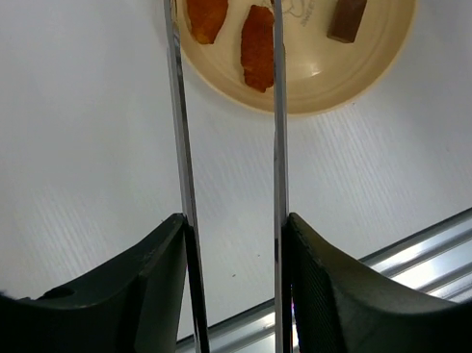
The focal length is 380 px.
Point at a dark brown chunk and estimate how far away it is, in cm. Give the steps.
Pixel: (350, 5)
Edge pixels: (334, 14), (360, 22)
Size in the image = sqrt((360 - 334)^2 + (22 - 14)^2) = 27 px
True size ≈ 2.2 cm
Distance from the camera = focal length * true size / size in the image = 380 * 2.2 / 27 = 31.0 cm
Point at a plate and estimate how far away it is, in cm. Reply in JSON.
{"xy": [328, 71], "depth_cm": 31.2}
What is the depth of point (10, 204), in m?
0.316
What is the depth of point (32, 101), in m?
0.308
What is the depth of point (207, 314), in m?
0.335
